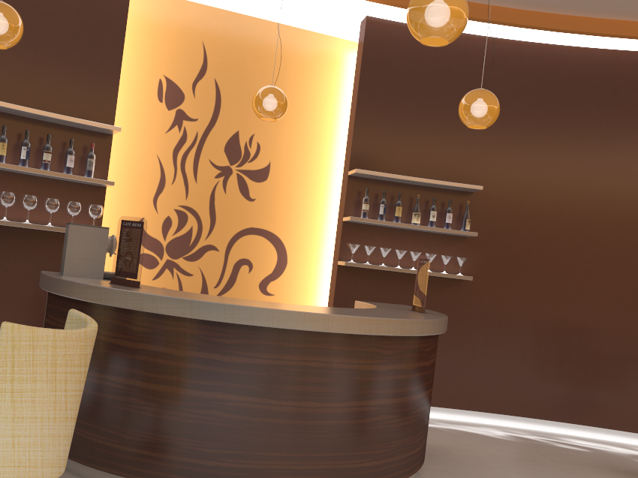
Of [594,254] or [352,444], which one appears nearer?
[352,444]

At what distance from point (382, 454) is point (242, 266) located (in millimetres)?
3276

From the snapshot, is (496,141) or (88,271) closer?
(88,271)

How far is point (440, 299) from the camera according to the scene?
258 inches

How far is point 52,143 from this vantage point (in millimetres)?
5343

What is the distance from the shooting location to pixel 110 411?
3.64 meters

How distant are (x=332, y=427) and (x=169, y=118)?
394 centimetres

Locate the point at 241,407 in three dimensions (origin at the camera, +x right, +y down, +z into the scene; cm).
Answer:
(-42, 90, 354)

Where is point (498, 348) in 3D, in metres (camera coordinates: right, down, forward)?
(1.77, 1.08, 6.57)

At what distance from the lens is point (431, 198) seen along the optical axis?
6.57 m

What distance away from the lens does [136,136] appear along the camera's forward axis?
253 inches

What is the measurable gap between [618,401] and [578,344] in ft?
2.15

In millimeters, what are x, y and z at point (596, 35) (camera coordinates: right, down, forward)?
(2669, -1958, 6481)

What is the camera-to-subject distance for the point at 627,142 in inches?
259

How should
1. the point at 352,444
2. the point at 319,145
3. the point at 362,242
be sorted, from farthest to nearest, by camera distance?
the point at 319,145
the point at 362,242
the point at 352,444

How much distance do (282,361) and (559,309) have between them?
3925mm

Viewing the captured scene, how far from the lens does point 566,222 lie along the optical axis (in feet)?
21.6

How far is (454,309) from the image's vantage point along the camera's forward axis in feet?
21.5

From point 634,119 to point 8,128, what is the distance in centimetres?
569

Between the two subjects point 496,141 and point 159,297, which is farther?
point 496,141

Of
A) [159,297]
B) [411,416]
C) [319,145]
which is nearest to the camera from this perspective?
[159,297]

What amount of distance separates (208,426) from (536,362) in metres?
4.08

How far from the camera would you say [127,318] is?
365 cm
